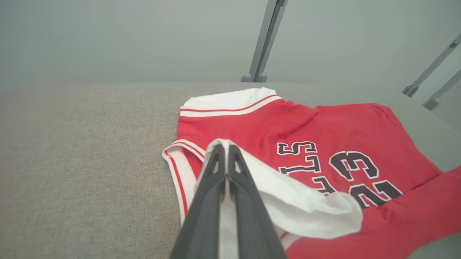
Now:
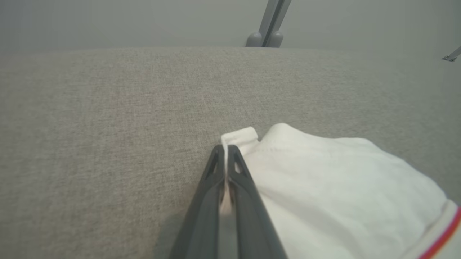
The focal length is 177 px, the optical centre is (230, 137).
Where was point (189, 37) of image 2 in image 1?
[202, 78]
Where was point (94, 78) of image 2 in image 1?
[165, 96]
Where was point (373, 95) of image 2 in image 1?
[298, 103]
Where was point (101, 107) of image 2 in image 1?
[170, 105]
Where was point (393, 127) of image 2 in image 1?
hidden
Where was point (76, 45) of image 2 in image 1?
[130, 84]
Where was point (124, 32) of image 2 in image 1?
[161, 76]
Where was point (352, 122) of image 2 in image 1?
hidden
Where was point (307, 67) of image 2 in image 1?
hidden
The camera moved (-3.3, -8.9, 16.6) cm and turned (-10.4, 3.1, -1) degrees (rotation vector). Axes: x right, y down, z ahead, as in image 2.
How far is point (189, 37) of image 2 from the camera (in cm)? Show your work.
Match in image 1: (202, 78)
Lens distortion: small
Without the rotation = (202, 78) rotated by (10.4, -3.1, 1) degrees = (191, 38)
Disparity in x = 191 − 189 = 2 px, too small to triangulate
Depth ≈ 42.3 cm
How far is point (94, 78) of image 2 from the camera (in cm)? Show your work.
Match in image 1: (165, 96)
Lens distortion: small
Without the rotation = (165, 96) rotated by (10.4, -3.1, 1) degrees = (150, 58)
Disparity in x = 150 − 94 = 56 px
Pixels from centre = 150 − 230 = -80 px
Depth = (focal length × move right − pixels from centre × move ahead) / disparity = (177 × (-3.3) − (-80) × 16.6) / 56 = (-584.1 − (-1328)) / 56 = 743.9 / 56 = 13.3 cm
